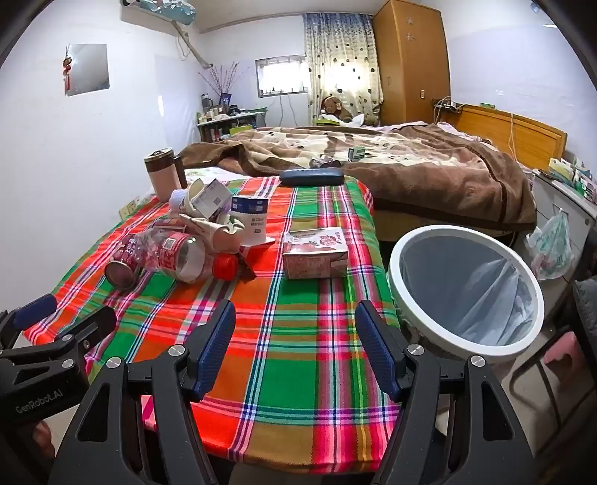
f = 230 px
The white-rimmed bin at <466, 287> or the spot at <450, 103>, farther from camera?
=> The spot at <450, 103>
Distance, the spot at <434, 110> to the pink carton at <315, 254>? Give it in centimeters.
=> 212.3 cm
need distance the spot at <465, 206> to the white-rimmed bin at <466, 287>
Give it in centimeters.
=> 53.4 cm
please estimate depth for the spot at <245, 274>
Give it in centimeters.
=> 27.4 cm
